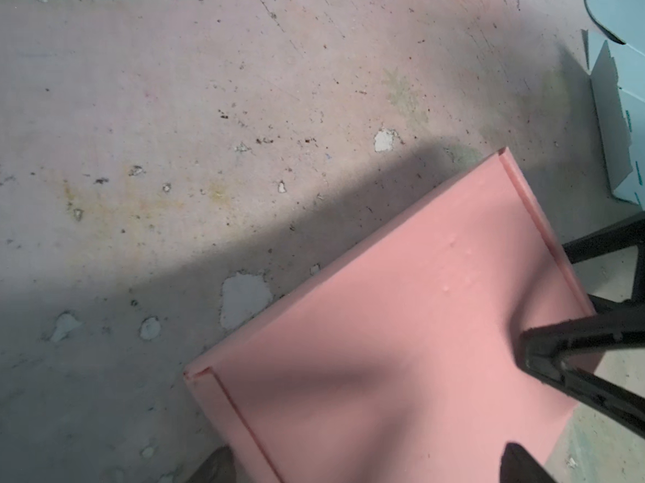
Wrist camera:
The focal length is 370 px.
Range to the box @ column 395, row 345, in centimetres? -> 11.8 cm, roughly.
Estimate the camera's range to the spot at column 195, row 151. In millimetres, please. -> It's 153 mm away.
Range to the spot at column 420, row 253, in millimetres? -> The camera is 130 mm from the spot at column 420, row 253.
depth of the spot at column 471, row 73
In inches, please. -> I'd say 8.9 in.
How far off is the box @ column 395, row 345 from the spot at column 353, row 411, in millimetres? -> Just about 23 mm.
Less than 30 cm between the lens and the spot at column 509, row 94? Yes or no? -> Yes.
